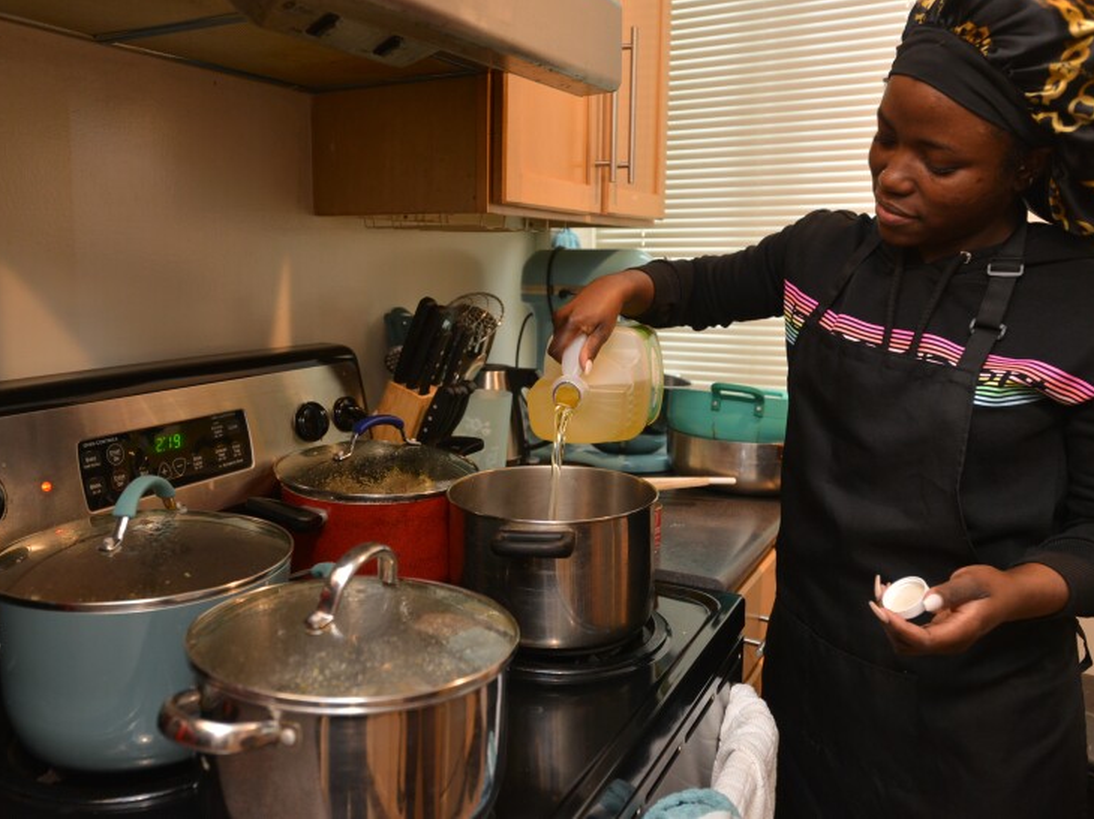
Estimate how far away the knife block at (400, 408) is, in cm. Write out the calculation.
Edges: (402, 384), (393, 442)
True size ≈ 8.8 cm
Size in the image = √((402 - 393)² + (442 - 384)²) = 59 px
Focal length ≈ 830 px
Depth = focal length · true size / size in the image = 830 · 8.8 / 59 = 123.8 cm
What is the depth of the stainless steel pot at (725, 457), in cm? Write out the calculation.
Edges: (668, 453), (782, 467)
True size ≈ 22.3 cm
Size in the image = √((782 - 668)² + (467 - 453)²) = 115 px
Depth = focal length · true size / size in the image = 830 · 22.3 / 115 = 160.9 cm
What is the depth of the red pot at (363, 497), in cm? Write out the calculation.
Edges: (273, 471), (477, 471)
True size ≈ 23.3 cm
Size in the image = 477 - 273 = 204 px
Depth = focal length · true size / size in the image = 830 · 23.3 / 204 = 94.8 cm
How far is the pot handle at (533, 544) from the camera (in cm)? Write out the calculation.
Edges: (491, 543), (575, 544)
True size ≈ 8.1 cm
Size in the image = √((575 - 491)² + (544 - 543)²) = 84 px
Depth = focal length · true size / size in the image = 830 · 8.1 / 84 = 80.0 cm
